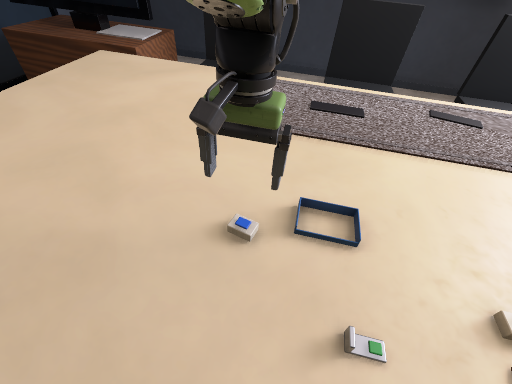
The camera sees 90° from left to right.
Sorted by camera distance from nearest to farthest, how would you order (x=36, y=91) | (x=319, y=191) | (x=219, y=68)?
(x=219, y=68), (x=319, y=191), (x=36, y=91)

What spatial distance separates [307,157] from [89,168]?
0.529 meters

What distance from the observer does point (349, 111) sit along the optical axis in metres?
0.865

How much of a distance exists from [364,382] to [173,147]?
0.613 m

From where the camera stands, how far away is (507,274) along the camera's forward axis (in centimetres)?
46.3

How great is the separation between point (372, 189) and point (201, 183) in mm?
397

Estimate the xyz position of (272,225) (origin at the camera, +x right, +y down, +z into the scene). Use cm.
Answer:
(3.3, 6.6, 50.9)

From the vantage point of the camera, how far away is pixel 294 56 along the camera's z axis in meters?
3.176

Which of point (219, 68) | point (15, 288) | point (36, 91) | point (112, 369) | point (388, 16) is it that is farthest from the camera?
point (388, 16)

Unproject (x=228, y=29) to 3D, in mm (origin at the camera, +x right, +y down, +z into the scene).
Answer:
(-28, -163, 259)

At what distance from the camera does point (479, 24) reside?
2.600m

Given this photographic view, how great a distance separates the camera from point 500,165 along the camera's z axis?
27.61 inches

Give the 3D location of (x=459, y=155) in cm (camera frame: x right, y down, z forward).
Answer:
(56.8, -10.2, 72.1)

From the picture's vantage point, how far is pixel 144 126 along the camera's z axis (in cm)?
74.1

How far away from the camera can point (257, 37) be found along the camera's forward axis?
25.5cm

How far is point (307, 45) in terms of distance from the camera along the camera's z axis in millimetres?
3065

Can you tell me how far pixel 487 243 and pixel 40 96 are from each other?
1.263 meters

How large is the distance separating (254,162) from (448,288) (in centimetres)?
45.9

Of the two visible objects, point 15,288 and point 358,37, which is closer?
point 15,288

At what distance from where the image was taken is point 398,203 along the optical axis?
0.578 metres

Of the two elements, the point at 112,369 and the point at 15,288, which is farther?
the point at 15,288

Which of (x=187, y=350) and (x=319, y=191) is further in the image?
(x=319, y=191)

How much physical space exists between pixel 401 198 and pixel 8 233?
0.784 metres
